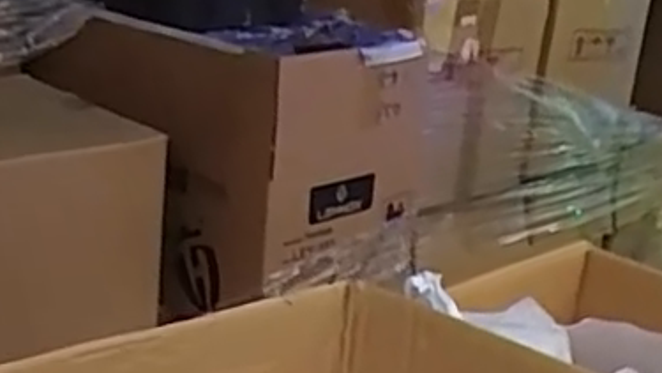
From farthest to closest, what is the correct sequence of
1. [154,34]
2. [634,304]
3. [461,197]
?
[461,197] → [154,34] → [634,304]

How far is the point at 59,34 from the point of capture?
5.238 ft

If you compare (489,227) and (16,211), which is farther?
(489,227)

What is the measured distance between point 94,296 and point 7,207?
0.144m

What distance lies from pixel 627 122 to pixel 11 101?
1.294 m

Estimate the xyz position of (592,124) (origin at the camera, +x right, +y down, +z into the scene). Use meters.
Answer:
(0.515, -0.121, 2.028)

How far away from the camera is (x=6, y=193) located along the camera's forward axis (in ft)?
3.852

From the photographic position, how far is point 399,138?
156.1cm

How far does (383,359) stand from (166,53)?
783 millimetres

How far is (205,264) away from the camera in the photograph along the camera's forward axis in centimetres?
152.3

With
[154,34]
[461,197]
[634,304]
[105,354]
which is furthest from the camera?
[461,197]

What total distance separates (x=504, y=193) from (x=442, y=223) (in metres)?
0.164

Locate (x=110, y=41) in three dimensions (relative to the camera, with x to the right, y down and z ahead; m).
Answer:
(-0.324, -0.212, 1.519)

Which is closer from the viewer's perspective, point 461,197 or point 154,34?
point 154,34

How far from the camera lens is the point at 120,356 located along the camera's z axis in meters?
0.663

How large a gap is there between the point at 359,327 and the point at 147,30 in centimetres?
78.5

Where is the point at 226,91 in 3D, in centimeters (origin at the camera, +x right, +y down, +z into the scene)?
(-14.2, -13.0, 140.9)

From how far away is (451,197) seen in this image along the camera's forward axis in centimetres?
185.3

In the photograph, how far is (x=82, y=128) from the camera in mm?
1373

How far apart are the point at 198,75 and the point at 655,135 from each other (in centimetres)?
126.0

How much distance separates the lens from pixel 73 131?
135.2 centimetres

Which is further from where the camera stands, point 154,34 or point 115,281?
point 154,34

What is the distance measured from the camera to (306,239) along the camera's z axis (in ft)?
4.795
